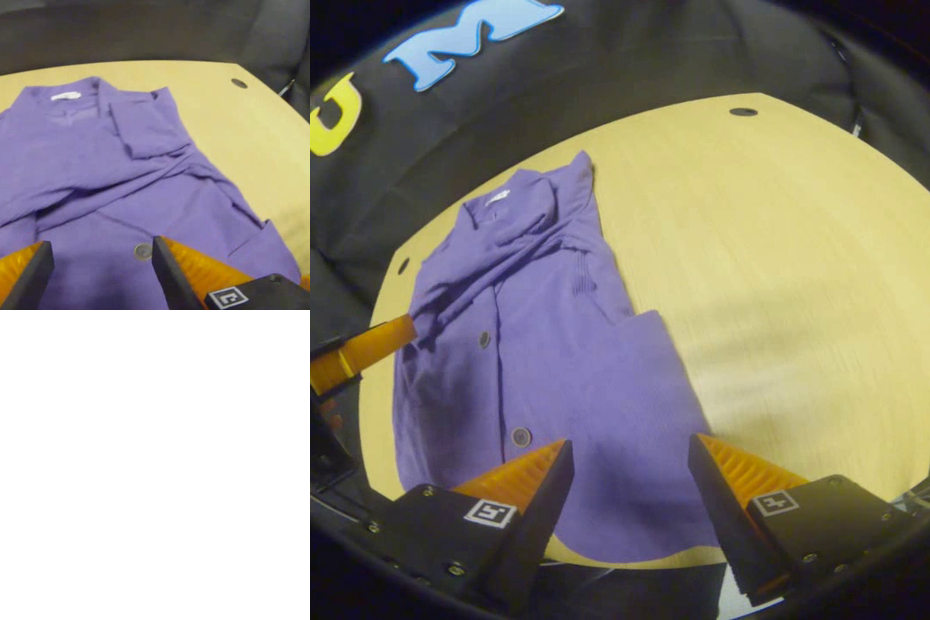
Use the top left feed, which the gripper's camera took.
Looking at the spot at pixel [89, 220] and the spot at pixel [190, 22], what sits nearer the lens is the spot at pixel [89, 220].
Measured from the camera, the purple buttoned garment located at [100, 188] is 26cm away.
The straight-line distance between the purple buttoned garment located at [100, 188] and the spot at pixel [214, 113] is 33cm.
